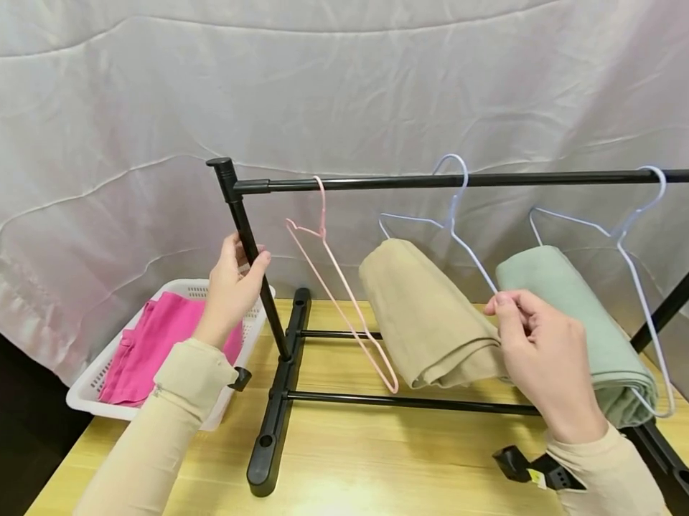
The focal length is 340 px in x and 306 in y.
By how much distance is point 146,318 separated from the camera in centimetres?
64.2

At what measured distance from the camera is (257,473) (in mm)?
473

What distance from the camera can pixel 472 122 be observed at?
1.825ft

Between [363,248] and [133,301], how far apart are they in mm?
514

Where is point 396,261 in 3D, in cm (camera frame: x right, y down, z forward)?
(8.1, 0.6, 55.4)

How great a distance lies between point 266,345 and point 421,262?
0.418 m

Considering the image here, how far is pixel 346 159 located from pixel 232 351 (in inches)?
18.78

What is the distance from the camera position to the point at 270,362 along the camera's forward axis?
2.277ft

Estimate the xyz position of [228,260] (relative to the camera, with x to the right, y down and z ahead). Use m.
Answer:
(-0.151, 0.004, 0.433)

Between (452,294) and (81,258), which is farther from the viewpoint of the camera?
(81,258)

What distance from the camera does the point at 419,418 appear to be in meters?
0.595

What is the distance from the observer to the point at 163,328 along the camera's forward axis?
0.656m

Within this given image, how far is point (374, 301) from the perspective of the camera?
1.852 feet

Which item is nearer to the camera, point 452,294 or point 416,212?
point 452,294

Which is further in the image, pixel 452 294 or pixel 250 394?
pixel 250 394

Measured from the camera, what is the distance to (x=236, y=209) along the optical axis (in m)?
0.440

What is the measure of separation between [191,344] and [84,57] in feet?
1.632

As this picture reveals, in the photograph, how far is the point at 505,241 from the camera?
70.9 centimetres

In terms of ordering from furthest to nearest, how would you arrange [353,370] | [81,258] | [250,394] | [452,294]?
1. [353,370]
2. [250,394]
3. [81,258]
4. [452,294]

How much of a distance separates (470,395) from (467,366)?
249 mm

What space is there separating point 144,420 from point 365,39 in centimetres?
59.2

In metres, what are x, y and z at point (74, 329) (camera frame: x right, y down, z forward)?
(-0.448, 0.131, 0.525)

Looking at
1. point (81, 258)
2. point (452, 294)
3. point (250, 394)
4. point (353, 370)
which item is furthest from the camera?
point (353, 370)
